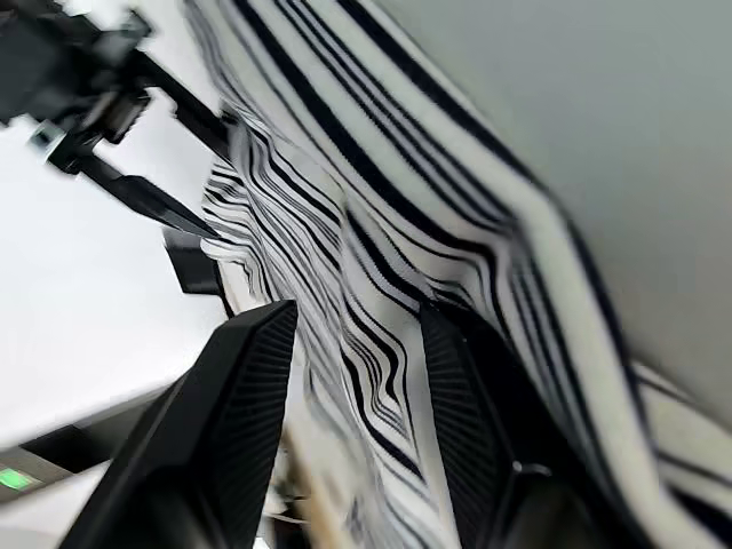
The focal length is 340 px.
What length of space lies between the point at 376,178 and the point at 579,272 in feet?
0.167

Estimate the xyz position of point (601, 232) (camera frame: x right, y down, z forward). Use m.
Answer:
(0.041, -0.011, 0.061)

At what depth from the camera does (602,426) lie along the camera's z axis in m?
0.063

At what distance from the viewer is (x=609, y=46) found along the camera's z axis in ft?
0.170

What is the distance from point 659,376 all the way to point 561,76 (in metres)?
0.054

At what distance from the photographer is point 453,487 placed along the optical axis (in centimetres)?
7.4

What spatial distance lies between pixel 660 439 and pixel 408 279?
0.198ft

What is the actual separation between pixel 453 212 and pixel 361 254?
3.9 cm

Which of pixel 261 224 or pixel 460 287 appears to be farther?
pixel 261 224

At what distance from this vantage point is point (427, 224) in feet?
0.262

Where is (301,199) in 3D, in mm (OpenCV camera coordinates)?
(-28, -39, 143)

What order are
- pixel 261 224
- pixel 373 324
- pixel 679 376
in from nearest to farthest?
pixel 679 376 < pixel 373 324 < pixel 261 224

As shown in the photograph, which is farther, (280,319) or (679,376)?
(280,319)

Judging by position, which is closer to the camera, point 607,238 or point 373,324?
point 607,238

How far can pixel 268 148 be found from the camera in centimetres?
16.0

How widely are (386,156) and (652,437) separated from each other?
0.257 ft

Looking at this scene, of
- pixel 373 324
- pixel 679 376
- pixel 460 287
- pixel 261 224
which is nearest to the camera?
pixel 679 376

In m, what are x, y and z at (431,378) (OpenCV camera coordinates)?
(0.015, 0.021, 0.086)

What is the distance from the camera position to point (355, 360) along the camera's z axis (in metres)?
0.133

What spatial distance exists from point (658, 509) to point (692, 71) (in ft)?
0.226

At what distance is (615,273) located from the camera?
0.061 m

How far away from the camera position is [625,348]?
63mm

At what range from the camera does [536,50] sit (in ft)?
0.199
